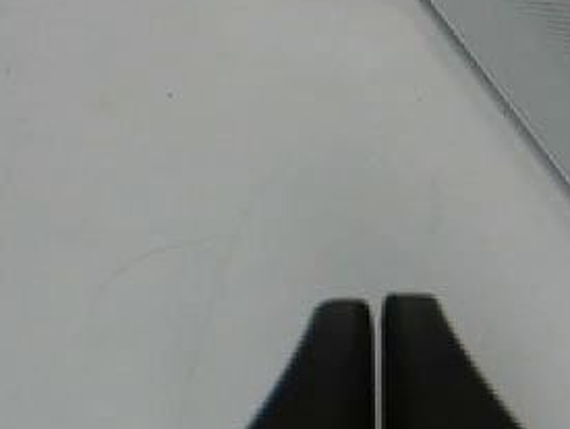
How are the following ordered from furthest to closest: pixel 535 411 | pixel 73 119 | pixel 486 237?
pixel 73 119
pixel 486 237
pixel 535 411

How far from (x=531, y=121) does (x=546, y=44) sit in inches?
1.76

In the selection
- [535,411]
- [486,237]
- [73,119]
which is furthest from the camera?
[73,119]

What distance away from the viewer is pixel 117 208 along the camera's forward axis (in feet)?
1.324

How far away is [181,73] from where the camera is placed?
43.2 centimetres

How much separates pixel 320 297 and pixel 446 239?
0.054 metres

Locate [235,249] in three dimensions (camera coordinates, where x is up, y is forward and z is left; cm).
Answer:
(-1.3, 39.4, 1.9)

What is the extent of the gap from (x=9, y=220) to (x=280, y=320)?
11.1cm

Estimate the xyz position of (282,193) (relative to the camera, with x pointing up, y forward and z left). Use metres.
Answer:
(0.008, 0.405, 0.001)

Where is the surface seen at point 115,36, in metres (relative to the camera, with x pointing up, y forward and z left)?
(0.077, 0.442, 0.072)

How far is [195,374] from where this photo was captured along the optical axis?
37.2 cm

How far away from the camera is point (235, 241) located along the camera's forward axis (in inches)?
15.58

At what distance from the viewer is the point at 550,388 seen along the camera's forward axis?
0.366 m

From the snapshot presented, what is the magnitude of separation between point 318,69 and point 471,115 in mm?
68

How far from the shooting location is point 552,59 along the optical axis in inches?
14.14

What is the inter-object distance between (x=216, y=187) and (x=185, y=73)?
0.187ft

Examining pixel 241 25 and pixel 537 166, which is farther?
pixel 241 25

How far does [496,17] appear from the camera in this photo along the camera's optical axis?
385mm

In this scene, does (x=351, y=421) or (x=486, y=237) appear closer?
(x=351, y=421)

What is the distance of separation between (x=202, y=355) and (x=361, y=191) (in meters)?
0.089

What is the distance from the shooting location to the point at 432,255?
0.391 meters

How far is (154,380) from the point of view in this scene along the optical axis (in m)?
0.372

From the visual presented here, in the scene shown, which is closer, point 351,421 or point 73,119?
point 351,421
